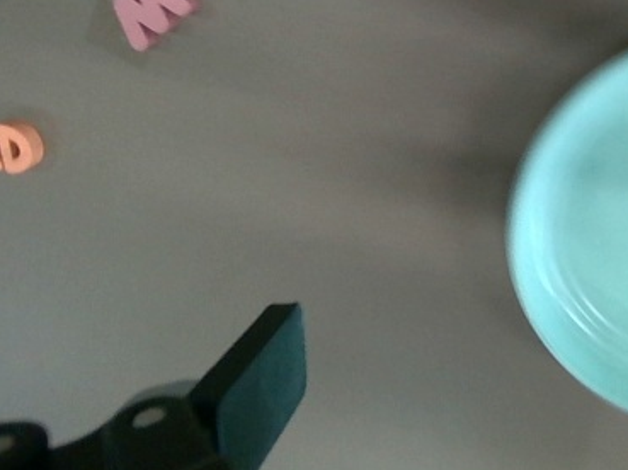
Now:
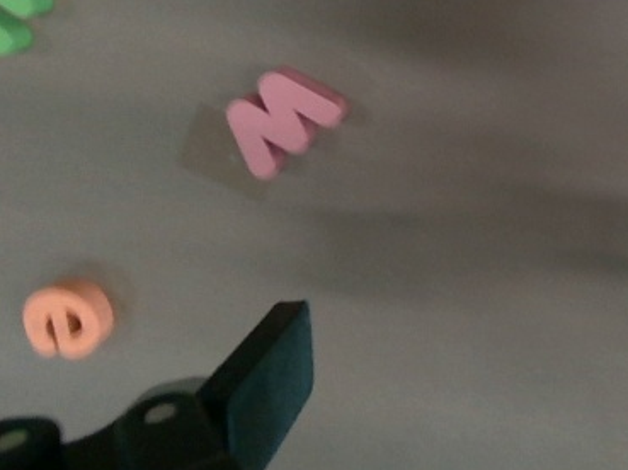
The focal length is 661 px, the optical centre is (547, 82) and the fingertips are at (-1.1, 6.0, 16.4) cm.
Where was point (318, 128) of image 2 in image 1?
[176, 17]
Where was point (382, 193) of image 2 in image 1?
[222, 67]
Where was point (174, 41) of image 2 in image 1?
out of view
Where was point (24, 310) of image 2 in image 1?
out of view
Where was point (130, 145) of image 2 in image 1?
[51, 23]
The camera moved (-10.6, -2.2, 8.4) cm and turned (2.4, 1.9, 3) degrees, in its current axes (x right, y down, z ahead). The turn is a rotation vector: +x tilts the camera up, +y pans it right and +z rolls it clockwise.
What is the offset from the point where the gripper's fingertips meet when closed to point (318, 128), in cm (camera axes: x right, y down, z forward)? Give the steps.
In image 1: (176, 17)
Lens distortion: small
Corrected for the turn = (176, 17) rotated by (-2.4, -1.9, -3) degrees = (145, 64)
Shift in x = 145 - 318 = -173 px
Pixels from centre = 145 - 547 = -402 px
Depth = (focal length * move right - pixels from centre * move ahead) / shift = (661 * (-10.6) - (-402) * 8.4) / (-173) = (-7006.6 - (-3376.8)) / (-173) = -3629.8 / (-173) = 21.0 cm
Right of the camera = (x - centre x) * depth / focal length = (318 - 547) * 21.0 / 661 = -7.3 cm
Down from the camera = (y - centre y) * depth / focal length = (128 - 82) * 21.0 / 661 = 1.5 cm
Offset = (right, down, depth) - fingertips = (-7.3, 1.5, 21.0) - (-1.1, 6.0, 16.4) = (-6.2, -4.5, 4.6) cm
Between the fingers? no
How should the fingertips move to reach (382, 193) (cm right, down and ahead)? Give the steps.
In image 1: (222, 67)
Lens distortion: small
Corrected for the turn = (222, 67) rotated by (-2.4, -1.9, -3) degrees = (195, 113)
Shift in x = 195 - 382 = -187 px
Pixels from centre = 195 - 547 = -352 px
Depth = (focal length * move right - pixels from centre * move ahead) / shift = (661 * (-10.6) - (-352) * 8.4) / (-187) = (-7006.6 - (-2956.8)) / (-187) = -4049.8 / (-187) = 21.7 cm
Right of the camera = (x - centre x) * depth / focal length = (382 - 547) * 21.7 / 661 = -5.4 cm
Down from the camera = (y - centre y) * depth / focal length = (193 - 82) * 21.7 / 661 = 3.6 cm
Offset = (right, down, depth) - fingertips = (-5.4, 3.6, 21.7) - (-1.1, 6.0, 16.4) = (-4.3, -2.4, 5.3) cm
Between the fingers? no
